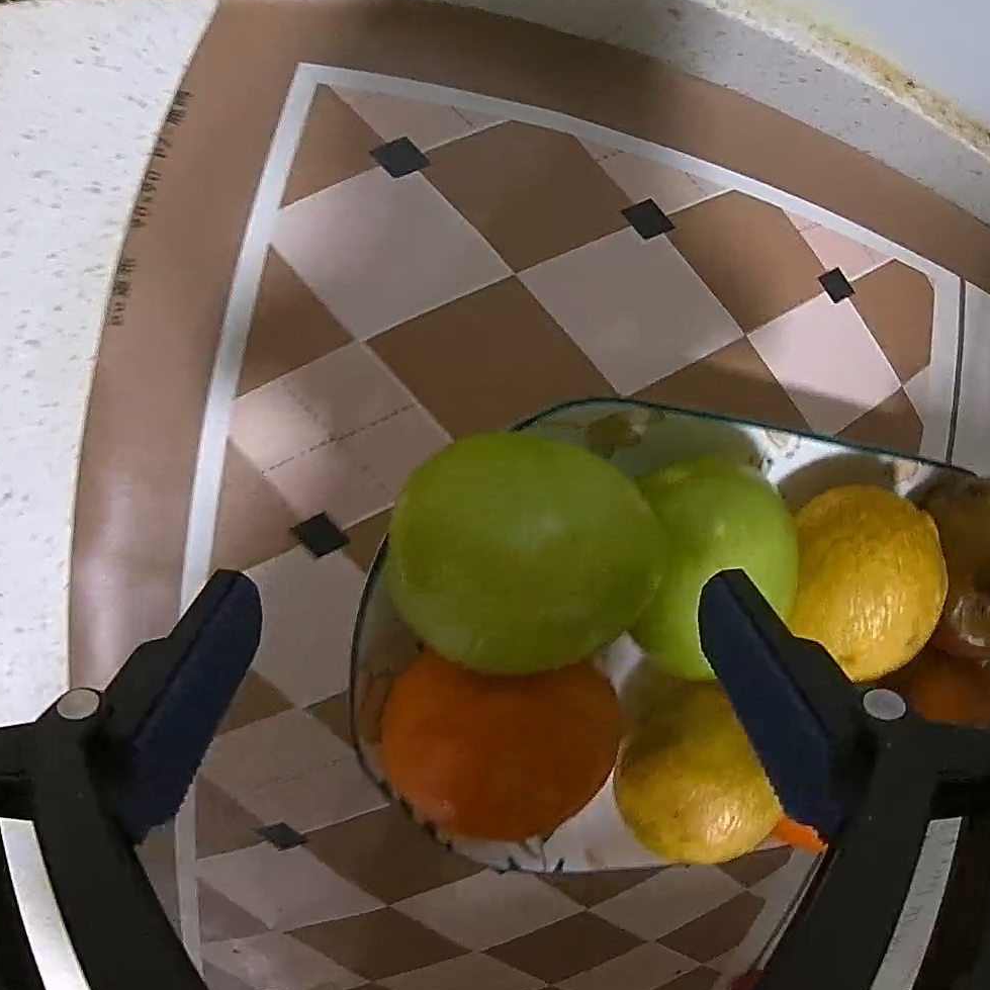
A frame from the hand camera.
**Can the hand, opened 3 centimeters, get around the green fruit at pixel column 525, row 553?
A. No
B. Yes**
A

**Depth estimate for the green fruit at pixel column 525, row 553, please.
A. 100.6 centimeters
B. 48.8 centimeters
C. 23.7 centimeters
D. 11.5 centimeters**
D

